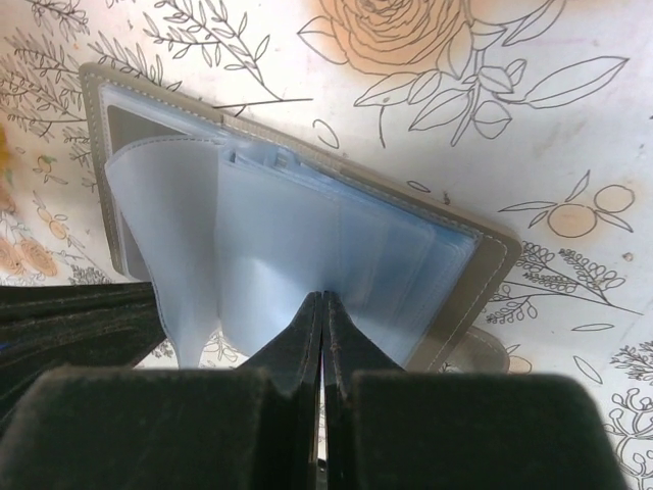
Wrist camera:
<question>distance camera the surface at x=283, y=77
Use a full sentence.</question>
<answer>The surface at x=283, y=77 sits 12.0 centimeters from the camera.</answer>
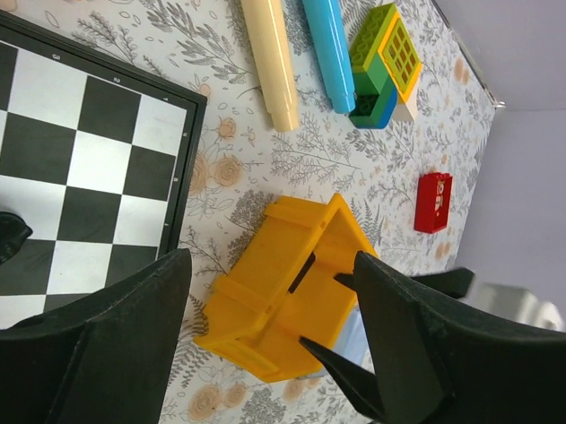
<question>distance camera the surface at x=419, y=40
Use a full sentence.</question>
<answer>The surface at x=419, y=40 sits 53.2 centimeters from the camera.</answer>
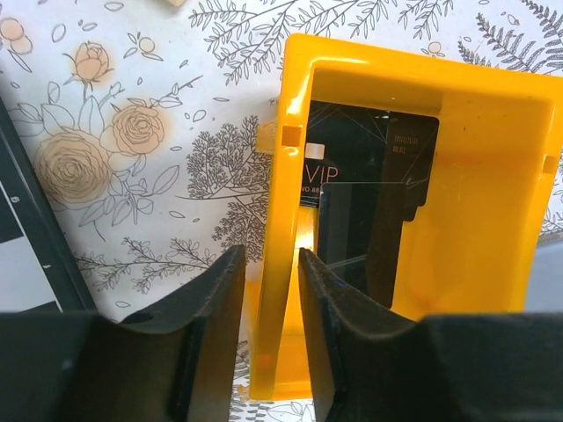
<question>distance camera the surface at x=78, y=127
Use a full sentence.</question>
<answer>The surface at x=78, y=127 sits 18.1 centimeters from the camera.</answer>
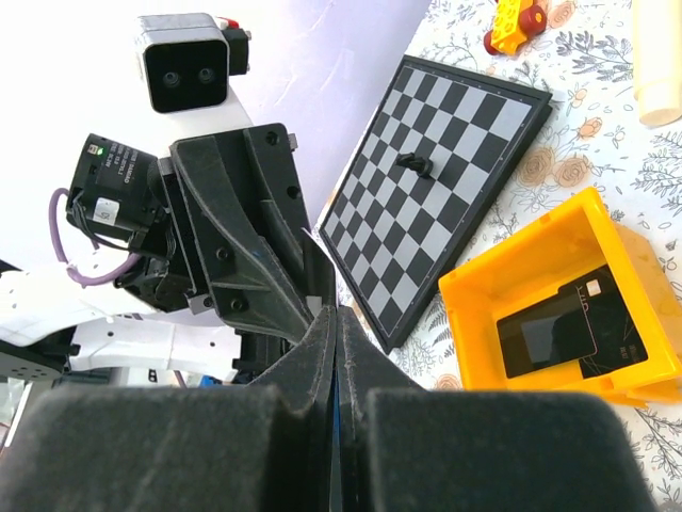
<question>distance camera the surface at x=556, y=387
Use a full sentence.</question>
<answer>The surface at x=556, y=387 sits 32.0 centimeters from the camera.</answer>
